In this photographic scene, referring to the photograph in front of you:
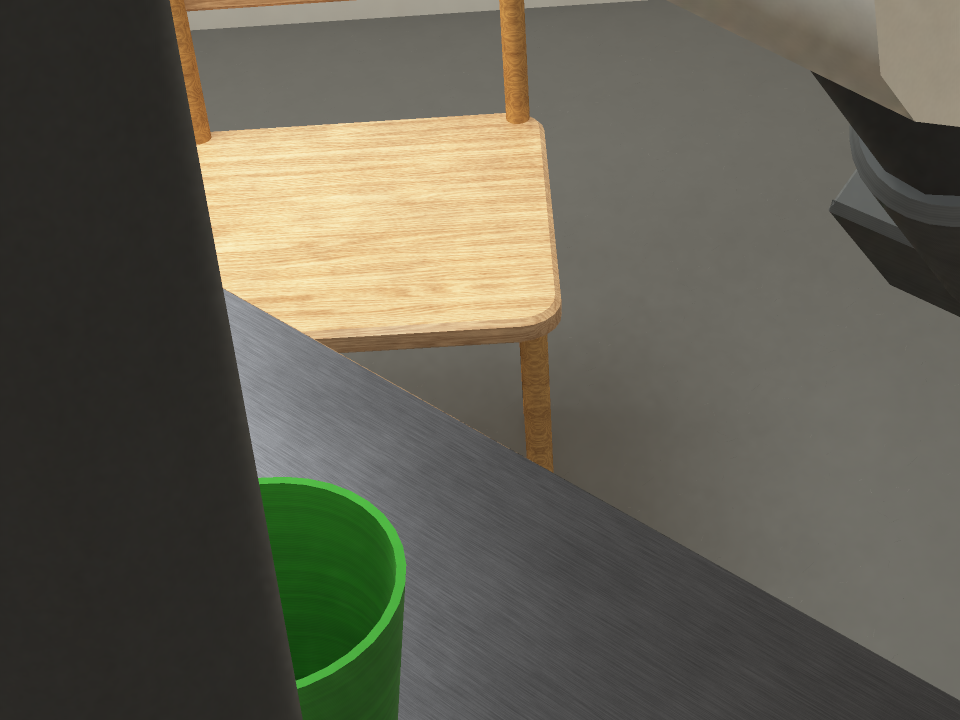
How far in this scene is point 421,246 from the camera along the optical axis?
5.269ft

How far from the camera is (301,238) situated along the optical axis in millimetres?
1632

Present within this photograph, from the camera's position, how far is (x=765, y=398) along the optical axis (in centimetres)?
208.4

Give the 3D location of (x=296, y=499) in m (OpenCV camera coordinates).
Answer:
(-0.060, 0.045, 0.494)

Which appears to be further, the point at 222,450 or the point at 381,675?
the point at 381,675

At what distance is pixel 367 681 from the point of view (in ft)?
1.46

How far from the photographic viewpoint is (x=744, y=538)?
188.0 centimetres

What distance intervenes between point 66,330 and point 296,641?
376mm

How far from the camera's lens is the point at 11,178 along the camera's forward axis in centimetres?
15.1

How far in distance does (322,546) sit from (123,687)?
30.6cm

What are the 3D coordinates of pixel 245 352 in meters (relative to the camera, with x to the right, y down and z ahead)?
(-0.110, -0.004, 0.717)

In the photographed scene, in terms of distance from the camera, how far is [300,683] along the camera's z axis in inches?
16.77

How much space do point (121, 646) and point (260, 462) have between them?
46.7cm

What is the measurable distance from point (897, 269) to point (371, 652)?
0.18 meters

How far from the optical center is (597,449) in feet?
6.64

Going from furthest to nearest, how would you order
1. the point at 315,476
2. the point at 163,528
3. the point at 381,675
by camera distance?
the point at 315,476
the point at 381,675
the point at 163,528

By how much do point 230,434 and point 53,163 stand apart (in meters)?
0.05

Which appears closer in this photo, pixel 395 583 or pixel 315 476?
pixel 395 583

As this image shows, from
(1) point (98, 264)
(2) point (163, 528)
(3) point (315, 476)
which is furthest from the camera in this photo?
(3) point (315, 476)

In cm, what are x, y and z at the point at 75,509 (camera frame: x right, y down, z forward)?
(-4.7, 1.7, 17.7)

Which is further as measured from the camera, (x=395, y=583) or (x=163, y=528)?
(x=395, y=583)

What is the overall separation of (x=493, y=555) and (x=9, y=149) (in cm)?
46.8

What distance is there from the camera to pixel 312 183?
171.9cm
